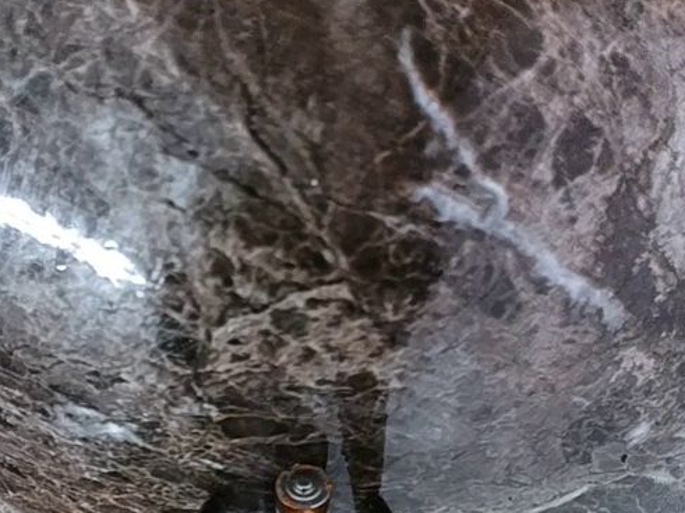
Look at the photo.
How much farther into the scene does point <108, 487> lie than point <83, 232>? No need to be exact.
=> About 27 mm.
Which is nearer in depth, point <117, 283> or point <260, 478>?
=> Point <117, 283>.
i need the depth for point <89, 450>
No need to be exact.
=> About 79 mm.
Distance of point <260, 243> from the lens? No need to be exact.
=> About 61 mm.
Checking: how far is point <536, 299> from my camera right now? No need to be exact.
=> About 70 mm.
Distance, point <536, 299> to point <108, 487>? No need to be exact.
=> About 91 mm.
